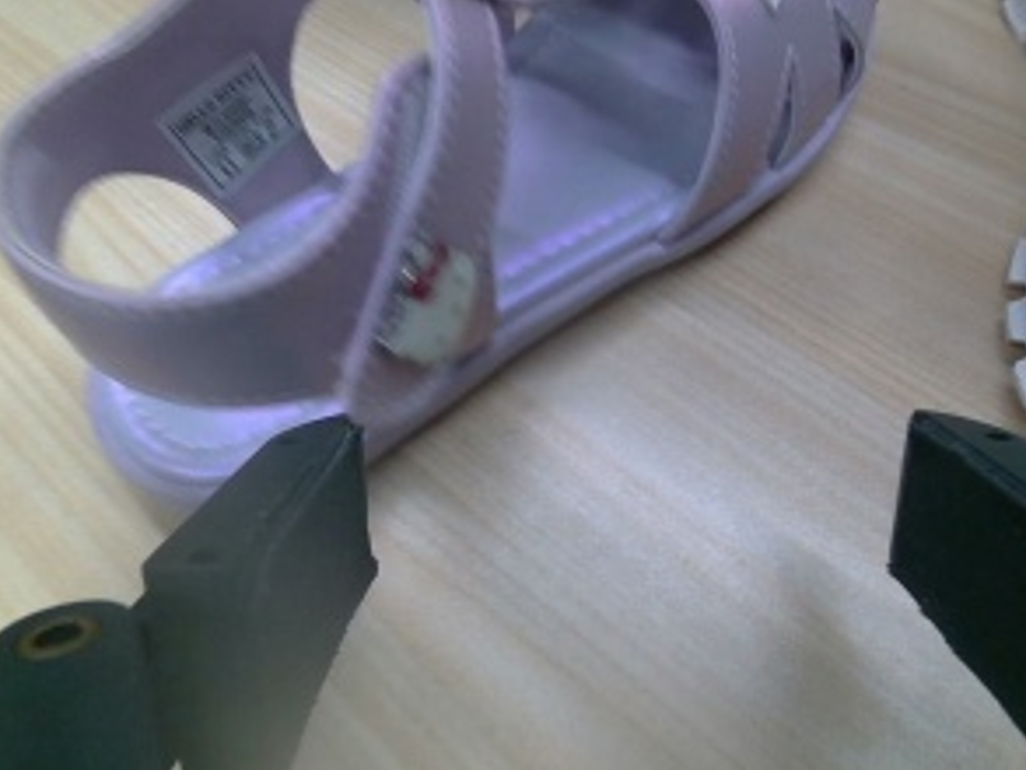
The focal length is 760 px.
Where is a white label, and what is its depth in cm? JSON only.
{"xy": [232, 124], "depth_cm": 13.0}
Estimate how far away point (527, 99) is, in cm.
15.7
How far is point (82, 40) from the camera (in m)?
0.189
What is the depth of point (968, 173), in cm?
16.1
